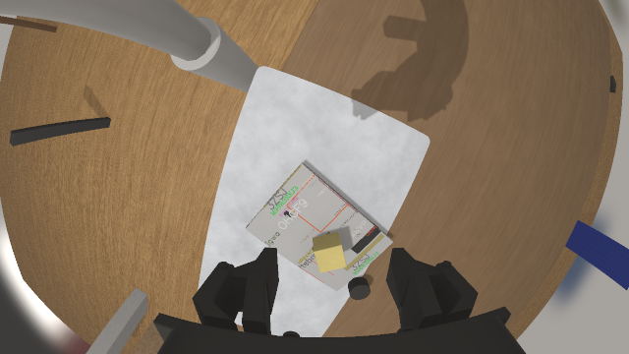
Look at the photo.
Question: Lateral shift needed to align the end effector with the book seen at column 314, row 217 in centimeters?
Answer: 1.3 centimeters to the left

Question: Lateral shift needed to align the end effector with the spot at pixel column 318, row 121 in centimeters?
Answer: 0.6 centimeters to the left

Question: Lateral shift needed to align the end effector with the cap seen at column 359, row 288 in centimeters?
Answer: 7.1 centimeters to the right

Question: Lateral shift needed to align the end effector with the spot at pixel column 294, row 179 in centimeters?
Answer: 4.2 centimeters to the left

Question: Lateral shift needed to align the end effector with the spot at pixel column 462, row 130 in centimeters?
Answer: 25.1 centimeters to the right

Question: how far up or down should you move the gripper, in its own frame, to line up on the cap seen at column 359, row 288 in centimeters?
Answer: 22.2 centimeters down

Question: Does the TCP fall short of the book seen at column 314, row 217 after 10 centimeters along its heading?
Answer: yes

